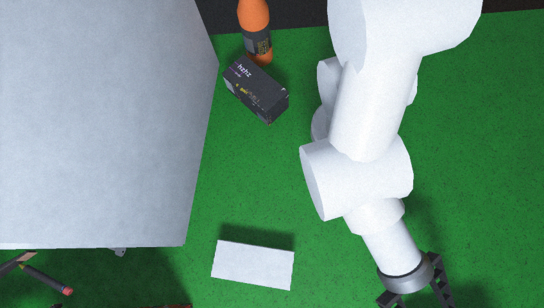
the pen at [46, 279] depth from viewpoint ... 16.1 inches
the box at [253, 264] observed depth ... 19.1 inches
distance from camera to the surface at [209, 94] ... 24.4 inches
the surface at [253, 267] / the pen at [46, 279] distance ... 11.8 inches
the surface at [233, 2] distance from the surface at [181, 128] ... 67.4 inches
